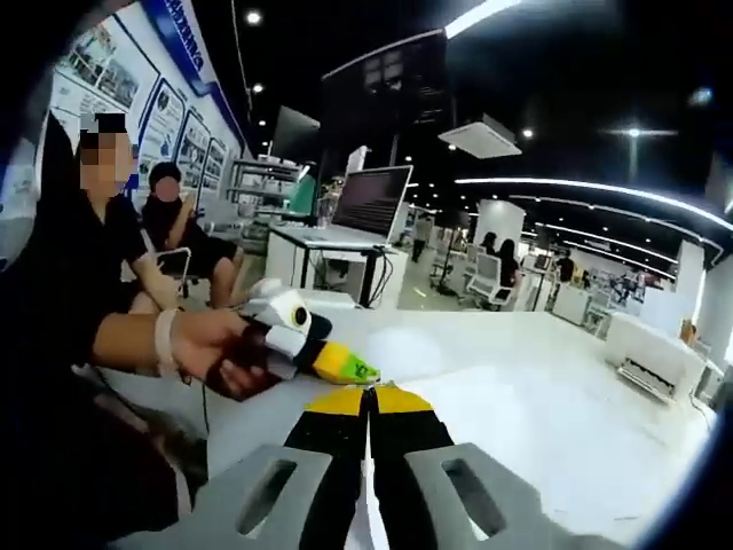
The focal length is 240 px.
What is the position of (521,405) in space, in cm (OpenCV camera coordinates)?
(23.0, 18.9, 27.1)

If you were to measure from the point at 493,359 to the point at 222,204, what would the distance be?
166.39 inches

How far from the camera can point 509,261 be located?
2.671m

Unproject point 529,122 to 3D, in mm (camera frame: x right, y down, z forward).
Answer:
(2086, -2009, 2088)

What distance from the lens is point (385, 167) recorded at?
0.723 metres

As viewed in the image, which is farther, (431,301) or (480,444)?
(431,301)

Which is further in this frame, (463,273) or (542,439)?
(463,273)

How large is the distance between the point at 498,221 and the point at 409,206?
88.35 inches

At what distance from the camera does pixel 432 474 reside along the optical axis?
45 mm

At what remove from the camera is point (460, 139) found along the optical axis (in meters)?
2.871

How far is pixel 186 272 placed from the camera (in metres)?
1.292

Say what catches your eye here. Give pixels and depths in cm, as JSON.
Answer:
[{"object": "white table", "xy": [538, 401], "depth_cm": 27.6}, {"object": "monitor", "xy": [369, 201], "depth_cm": 75.5}]

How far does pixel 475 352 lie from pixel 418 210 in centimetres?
526.0

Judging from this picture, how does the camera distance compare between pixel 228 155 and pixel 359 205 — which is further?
pixel 228 155

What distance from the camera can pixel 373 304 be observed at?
7.170ft

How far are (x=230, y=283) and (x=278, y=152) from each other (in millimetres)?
920

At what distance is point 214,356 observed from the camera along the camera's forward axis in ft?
0.692

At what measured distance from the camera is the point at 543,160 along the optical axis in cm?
285.4
